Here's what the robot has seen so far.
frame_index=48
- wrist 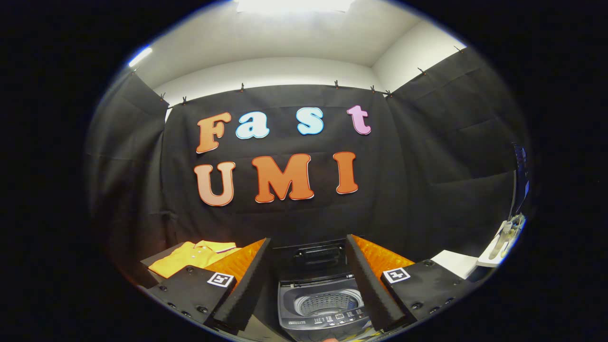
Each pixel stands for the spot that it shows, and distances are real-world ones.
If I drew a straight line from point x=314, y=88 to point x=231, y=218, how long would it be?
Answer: 127.7cm.
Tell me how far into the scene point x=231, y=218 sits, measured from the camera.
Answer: 85.5cm.
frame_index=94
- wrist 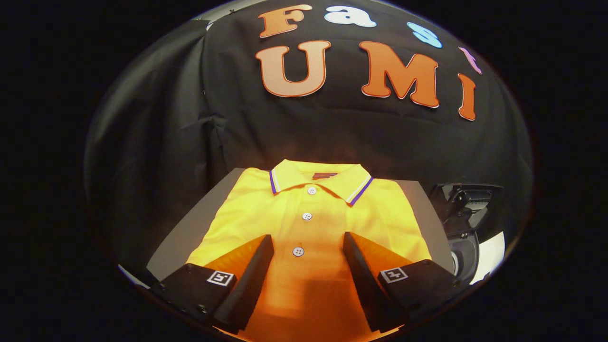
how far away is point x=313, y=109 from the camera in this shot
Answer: 57.4cm.
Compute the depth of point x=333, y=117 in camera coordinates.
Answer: 58.1cm.
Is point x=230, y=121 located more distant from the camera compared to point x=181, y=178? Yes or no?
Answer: Yes.
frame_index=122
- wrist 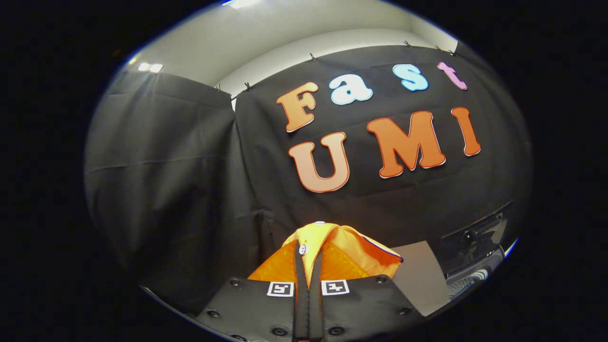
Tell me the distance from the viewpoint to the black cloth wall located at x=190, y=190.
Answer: 48.0cm.
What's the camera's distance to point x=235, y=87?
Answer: 110.5cm.
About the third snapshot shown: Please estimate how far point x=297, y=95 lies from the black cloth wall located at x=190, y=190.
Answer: 80.6cm.
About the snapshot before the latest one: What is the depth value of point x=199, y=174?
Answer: 57.2cm.
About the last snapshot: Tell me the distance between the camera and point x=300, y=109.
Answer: 79.1cm.
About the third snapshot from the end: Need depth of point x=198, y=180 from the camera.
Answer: 83.6cm.
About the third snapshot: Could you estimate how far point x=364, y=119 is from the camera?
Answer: 67.7cm.
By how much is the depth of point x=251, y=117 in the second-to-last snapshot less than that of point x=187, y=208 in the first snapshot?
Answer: 15.9cm.
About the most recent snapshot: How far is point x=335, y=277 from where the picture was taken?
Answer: 7.3cm.
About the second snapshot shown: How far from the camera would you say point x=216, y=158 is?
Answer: 67.7cm.
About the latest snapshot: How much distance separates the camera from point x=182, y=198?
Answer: 43.8cm.
